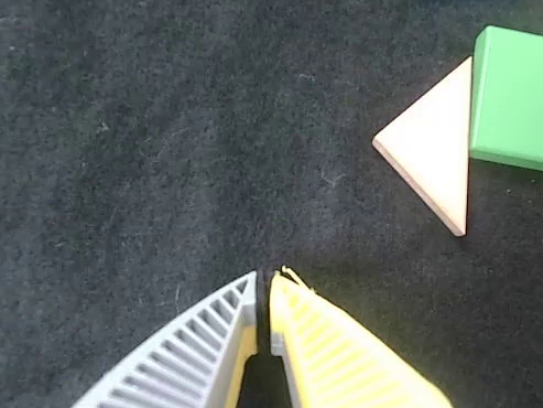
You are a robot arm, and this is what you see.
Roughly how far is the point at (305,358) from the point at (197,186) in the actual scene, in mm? 61
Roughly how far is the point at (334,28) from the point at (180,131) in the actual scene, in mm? 53
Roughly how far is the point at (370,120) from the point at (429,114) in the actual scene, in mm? 16
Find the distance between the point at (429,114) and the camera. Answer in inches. 5.4
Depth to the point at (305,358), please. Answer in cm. 9.7
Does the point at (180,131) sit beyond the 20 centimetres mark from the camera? Nope
